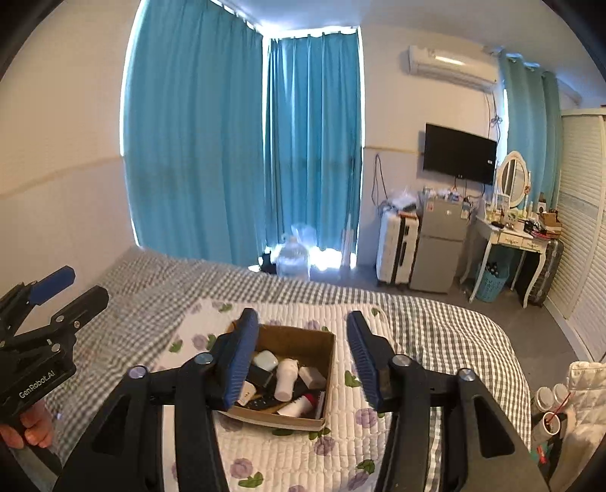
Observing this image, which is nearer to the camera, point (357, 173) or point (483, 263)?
point (483, 263)

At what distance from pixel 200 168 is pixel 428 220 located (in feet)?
5.416

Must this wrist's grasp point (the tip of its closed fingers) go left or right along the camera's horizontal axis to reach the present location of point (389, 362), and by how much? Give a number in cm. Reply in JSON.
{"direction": "right", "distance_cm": 2.9}

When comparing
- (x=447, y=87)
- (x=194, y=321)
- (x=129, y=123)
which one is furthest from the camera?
(x=447, y=87)

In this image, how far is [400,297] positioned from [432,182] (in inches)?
62.67

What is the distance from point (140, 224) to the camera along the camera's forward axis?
38.85 inches

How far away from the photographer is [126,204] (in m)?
0.832

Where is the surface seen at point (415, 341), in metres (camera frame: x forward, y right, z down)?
(0.502, 0.279, 0.215)

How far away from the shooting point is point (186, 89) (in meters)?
1.032

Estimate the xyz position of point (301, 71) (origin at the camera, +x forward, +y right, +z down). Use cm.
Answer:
(177.8, -0.7, -178.9)

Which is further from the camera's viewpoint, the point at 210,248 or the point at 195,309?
the point at 210,248

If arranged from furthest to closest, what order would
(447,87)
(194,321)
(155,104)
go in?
(447,87), (155,104), (194,321)

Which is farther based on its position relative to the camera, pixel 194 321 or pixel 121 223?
pixel 121 223

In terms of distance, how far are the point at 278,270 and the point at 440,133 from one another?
1793 mm

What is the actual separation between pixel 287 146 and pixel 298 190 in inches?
18.48

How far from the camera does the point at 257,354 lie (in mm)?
483

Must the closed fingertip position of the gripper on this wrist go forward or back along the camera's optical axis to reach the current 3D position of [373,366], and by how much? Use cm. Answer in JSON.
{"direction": "back", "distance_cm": 5.8}

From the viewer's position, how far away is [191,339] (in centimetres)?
50.4

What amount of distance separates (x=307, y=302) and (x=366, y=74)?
2081mm

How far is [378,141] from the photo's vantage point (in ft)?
5.991

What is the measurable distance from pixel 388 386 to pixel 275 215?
7.884 ft

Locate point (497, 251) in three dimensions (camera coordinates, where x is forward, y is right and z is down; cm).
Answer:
(158.7, 177.8, -2.5)

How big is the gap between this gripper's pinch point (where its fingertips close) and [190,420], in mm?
89

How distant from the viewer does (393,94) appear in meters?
1.592

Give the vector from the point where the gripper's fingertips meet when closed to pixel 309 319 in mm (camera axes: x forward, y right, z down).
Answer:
(462, 18, 133)

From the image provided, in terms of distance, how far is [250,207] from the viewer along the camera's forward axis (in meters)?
2.034

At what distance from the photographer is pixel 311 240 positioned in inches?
85.51
